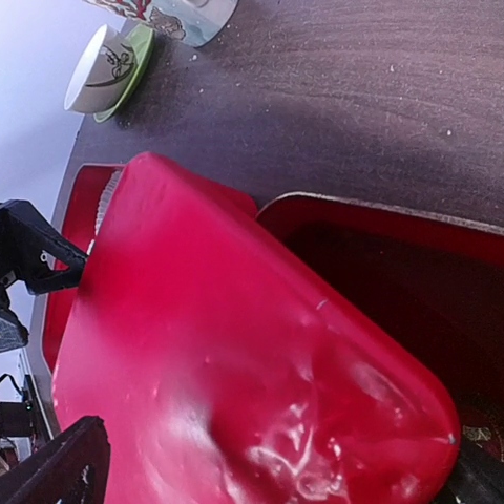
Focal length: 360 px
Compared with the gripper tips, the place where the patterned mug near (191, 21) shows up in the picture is higher.
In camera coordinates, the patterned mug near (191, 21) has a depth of 260mm.
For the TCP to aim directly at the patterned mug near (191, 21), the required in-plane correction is 54mm to the left and 162mm up.
